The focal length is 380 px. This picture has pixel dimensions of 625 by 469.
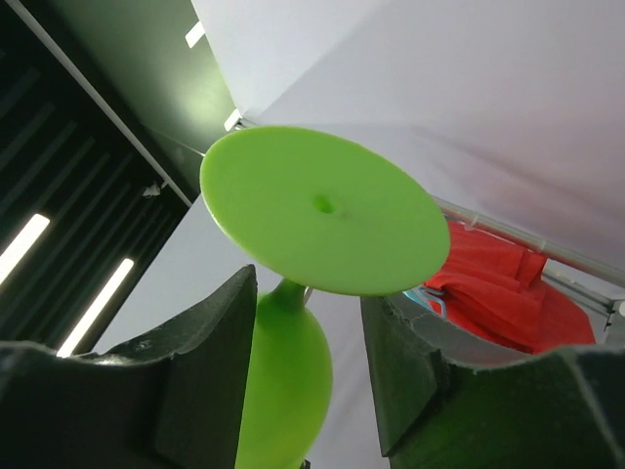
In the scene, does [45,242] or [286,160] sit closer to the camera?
[286,160]

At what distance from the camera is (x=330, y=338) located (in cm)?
83.2

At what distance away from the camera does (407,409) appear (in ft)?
0.26

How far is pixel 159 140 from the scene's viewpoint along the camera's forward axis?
2233mm

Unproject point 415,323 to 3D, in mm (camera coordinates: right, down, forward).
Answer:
(24, 21, 90)

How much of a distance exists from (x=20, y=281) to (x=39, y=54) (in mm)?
1281

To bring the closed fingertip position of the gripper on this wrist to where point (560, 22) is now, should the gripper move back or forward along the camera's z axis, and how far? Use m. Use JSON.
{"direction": "forward", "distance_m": 0.204}

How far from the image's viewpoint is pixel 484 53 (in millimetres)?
423

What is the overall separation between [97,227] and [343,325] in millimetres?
2260

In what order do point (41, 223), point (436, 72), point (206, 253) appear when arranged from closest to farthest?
point (436, 72)
point (206, 253)
point (41, 223)

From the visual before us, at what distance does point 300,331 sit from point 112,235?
289.0 cm

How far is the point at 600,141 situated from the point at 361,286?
19.54 inches

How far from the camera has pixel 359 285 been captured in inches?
3.61

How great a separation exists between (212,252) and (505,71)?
699 mm

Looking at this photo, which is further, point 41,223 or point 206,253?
point 41,223

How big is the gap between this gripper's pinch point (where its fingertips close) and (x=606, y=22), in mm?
378

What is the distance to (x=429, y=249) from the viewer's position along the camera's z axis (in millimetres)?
107

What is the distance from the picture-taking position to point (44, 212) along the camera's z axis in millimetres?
2120

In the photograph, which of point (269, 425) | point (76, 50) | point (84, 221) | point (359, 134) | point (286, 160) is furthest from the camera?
point (84, 221)

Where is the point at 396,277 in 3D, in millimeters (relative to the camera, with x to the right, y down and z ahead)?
(21, 11, 97)

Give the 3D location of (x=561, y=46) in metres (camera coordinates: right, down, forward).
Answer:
(0.245, -0.186, 0.371)

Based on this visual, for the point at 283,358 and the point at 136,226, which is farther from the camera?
the point at 136,226

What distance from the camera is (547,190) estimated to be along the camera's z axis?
0.58m

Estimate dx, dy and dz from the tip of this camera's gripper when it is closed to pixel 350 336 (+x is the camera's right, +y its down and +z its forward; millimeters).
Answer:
(84, 203, 683)

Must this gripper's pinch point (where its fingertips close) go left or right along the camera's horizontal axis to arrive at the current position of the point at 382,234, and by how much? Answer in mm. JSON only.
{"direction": "right", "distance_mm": 22}

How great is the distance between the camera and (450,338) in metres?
0.08

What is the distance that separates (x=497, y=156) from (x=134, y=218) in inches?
107.38
